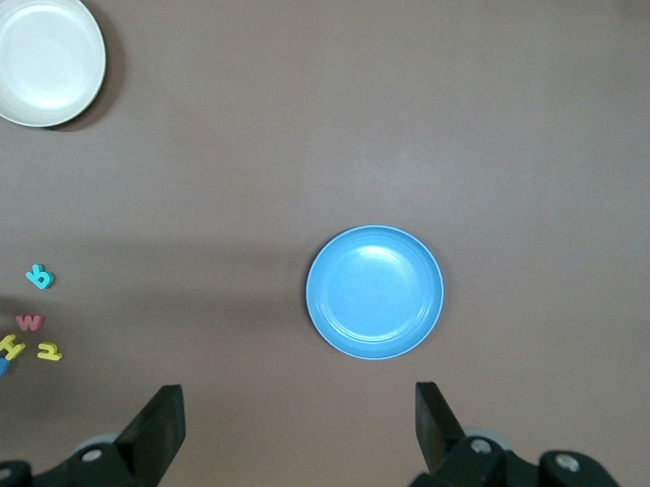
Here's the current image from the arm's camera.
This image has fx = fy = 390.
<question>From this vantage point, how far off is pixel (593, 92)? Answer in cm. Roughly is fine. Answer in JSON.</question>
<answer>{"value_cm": 56}</answer>
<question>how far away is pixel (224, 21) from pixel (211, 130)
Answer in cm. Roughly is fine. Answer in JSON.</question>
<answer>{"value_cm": 16}</answer>
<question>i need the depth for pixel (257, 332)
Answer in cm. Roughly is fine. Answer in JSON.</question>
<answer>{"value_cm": 60}</answer>
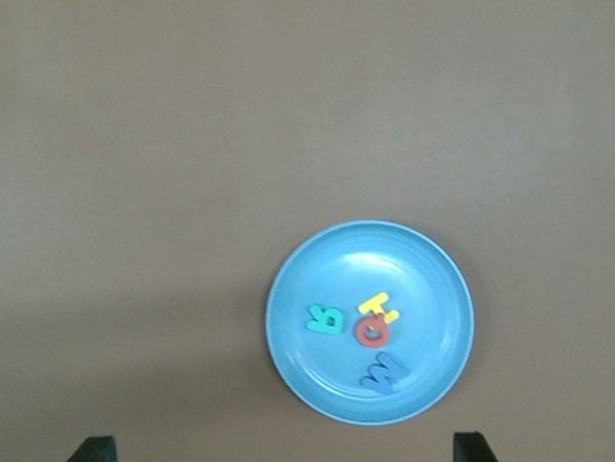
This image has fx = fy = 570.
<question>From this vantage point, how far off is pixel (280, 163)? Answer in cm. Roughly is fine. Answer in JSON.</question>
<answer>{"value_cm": 57}</answer>
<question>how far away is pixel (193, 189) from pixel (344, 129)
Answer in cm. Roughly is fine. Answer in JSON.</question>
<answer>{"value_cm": 16}</answer>
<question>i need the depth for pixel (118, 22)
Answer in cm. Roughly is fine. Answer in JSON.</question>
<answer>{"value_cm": 58}</answer>
